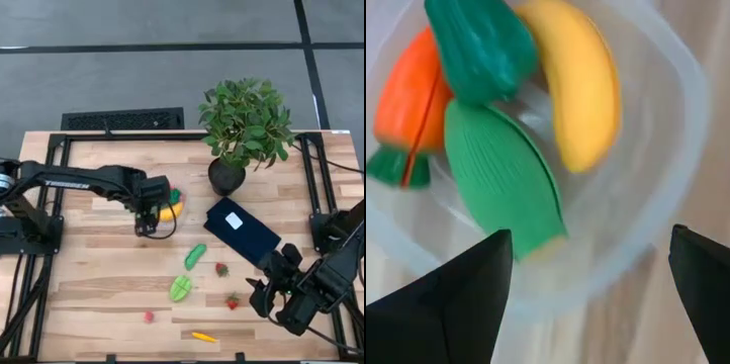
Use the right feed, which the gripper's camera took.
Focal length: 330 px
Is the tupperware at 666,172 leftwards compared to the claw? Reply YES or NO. NO
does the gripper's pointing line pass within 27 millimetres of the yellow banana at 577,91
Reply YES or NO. NO
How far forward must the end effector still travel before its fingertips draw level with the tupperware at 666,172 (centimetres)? Roughly 9.3 centimetres
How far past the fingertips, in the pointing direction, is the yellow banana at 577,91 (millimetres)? Roughly 72 millimetres
